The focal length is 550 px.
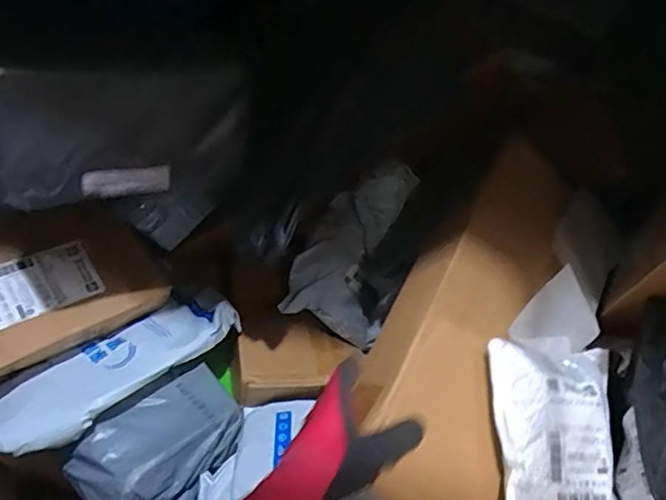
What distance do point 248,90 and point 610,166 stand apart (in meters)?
0.690

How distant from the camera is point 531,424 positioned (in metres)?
0.497

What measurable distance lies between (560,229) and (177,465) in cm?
50.2

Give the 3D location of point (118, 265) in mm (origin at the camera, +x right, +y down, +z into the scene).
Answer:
(-324, 24, 848)

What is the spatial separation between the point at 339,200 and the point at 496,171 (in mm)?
226

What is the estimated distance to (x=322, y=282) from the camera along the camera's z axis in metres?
0.699

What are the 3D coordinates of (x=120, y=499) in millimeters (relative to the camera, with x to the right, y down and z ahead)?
(-211, 250, 556)

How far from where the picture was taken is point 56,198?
1.641 feet

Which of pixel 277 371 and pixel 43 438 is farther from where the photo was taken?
pixel 277 371

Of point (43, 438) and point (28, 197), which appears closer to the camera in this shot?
point (28, 197)

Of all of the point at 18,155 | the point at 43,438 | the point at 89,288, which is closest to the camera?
the point at 18,155

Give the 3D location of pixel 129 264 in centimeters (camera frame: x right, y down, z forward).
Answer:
(-31.2, 2.2, 85.9)

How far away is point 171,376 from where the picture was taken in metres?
0.648

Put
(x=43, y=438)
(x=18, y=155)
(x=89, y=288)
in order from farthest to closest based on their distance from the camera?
(x=89, y=288), (x=43, y=438), (x=18, y=155)

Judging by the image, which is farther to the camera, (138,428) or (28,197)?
(138,428)

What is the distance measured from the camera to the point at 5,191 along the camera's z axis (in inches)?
18.80

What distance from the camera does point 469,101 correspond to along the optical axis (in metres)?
0.732

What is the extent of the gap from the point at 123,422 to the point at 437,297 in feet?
1.205

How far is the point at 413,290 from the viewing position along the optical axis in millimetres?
548

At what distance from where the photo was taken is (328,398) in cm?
46.0

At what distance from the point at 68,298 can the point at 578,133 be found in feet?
2.772

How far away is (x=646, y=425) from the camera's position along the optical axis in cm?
48.7

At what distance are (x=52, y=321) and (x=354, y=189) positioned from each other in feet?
1.256
